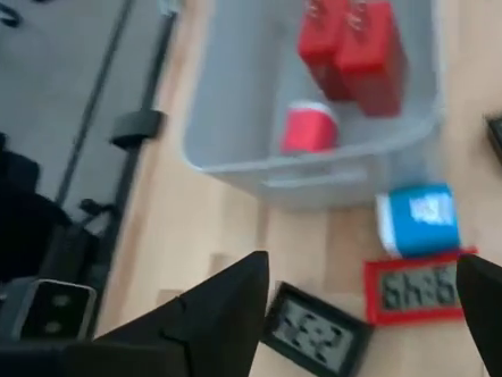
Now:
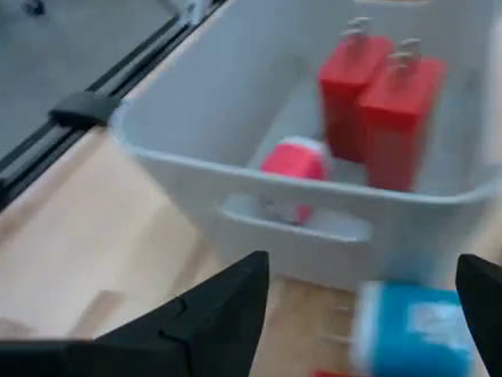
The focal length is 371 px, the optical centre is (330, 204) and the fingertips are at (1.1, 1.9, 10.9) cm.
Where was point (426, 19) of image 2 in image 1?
out of view
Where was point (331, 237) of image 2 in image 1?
[344, 181]
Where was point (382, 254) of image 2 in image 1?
[383, 177]
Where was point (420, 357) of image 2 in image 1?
[427, 234]
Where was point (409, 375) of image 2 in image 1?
[424, 246]
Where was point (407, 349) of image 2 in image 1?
[417, 231]
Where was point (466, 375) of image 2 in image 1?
[460, 235]
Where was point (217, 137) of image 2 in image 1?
[244, 127]
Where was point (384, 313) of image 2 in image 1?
[394, 214]
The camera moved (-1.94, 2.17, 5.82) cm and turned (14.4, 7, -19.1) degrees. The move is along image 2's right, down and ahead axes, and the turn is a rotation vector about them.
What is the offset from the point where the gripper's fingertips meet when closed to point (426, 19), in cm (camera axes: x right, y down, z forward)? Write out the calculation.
Match in image 1: out of view, so can't triangulate
Depth by eye: about 23.5 cm
Right of the camera = (x - centre x) * depth / focal length = (426 - 330) * 23.5 / 371 = 6.1 cm
Down from the camera = (y - centre y) * depth / focal length = (19 - 204) * 23.5 / 371 = -11.7 cm
From the fingertips = (right, down, depth) - fingertips = (6.1, -11.7, 23.5) - (1.1, 1.9, 10.9) = (5.0, -13.6, 12.6) cm
If I closed now, would that point be between the fingertips? no
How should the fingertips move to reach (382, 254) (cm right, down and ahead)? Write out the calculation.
Match in image 1: (383, 177)
Lens distortion: small
With the camera's turn undone = (383, 177) rotated by (-14.4, -7, 19.1) degrees = (329, 281)
Disparity in x = 329 - 382 = -53 px
Pixels from centre = 329 - 330 = -1 px
Depth = (focal length * move right - pixels from centre * move ahead) / disparity = (371 * (-1.94) - (-1) * 5.82) / (-53) = (-719.74 - (-5.82)) / (-53) = -713.92 / (-53) = 13.5 cm
Right of the camera = (x - centre x) * depth / focal length = (382 - 330) * 13.5 / 371 = 1.9 cm
Down from the camera = (y - centre y) * depth / focal length = (254 - 204) * 13.5 / 371 = 1.8 cm
From the fingertips = (right, down, depth) - fingertips = (1.9, 1.8, 13.5) - (1.1, 1.9, 10.9) = (0.8, -0.1, 2.6) cm
If I closed now, would that point be between the fingertips? no
